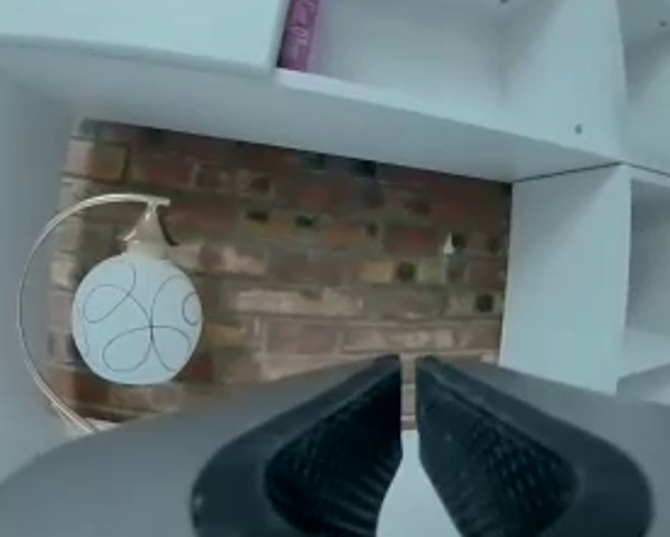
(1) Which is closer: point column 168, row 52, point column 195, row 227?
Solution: Point column 168, row 52.
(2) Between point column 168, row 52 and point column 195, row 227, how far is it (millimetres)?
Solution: 359 millimeters.
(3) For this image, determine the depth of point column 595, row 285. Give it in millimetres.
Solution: 396 millimeters.
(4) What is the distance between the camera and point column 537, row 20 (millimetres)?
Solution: 442 millimeters.
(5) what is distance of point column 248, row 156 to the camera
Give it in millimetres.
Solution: 574 millimeters.
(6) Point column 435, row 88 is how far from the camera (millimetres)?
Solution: 539 millimeters.
